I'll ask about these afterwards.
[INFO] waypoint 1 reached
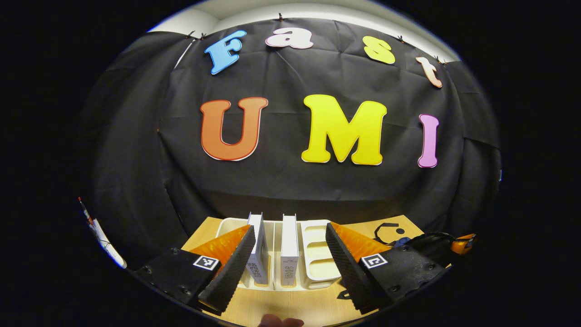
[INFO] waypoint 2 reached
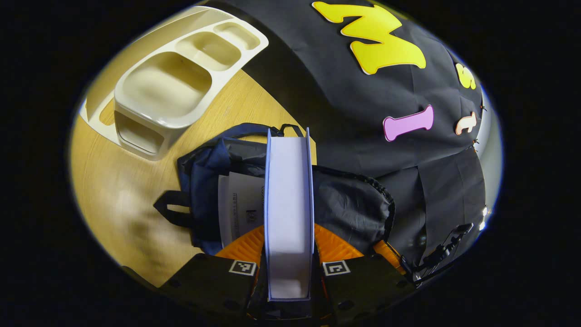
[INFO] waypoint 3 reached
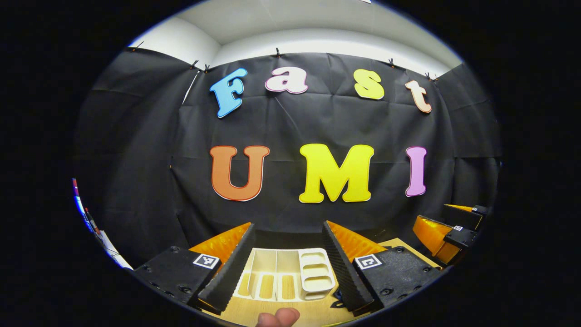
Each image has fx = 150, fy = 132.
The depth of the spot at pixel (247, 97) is 625 mm.
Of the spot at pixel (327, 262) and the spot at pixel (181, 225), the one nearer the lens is the spot at pixel (327, 262).
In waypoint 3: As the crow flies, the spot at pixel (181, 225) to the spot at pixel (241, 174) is 557 mm.
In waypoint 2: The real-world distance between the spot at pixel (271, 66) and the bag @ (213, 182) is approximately 390 mm.
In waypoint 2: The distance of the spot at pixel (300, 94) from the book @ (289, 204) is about 447 mm.
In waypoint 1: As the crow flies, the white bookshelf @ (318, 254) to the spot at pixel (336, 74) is 663 mm.
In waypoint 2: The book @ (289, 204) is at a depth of 112 mm.
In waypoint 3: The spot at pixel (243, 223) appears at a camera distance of 596 mm.
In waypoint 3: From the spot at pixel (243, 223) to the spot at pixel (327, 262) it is 419 mm.
